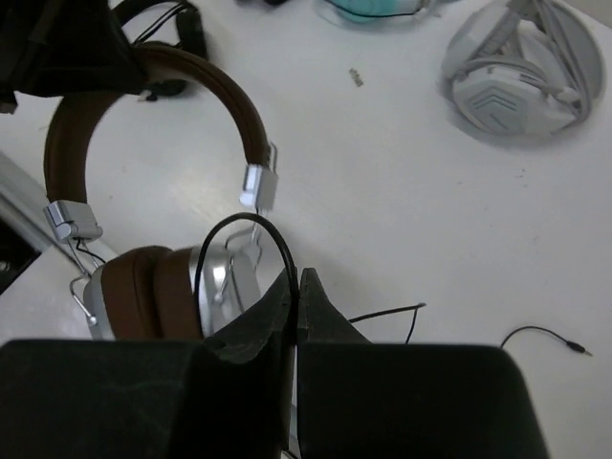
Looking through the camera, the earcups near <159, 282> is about 22.5 cm away.
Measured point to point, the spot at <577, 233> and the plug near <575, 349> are 14.3 cm apart.
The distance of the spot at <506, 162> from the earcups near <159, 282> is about 45.6 cm.
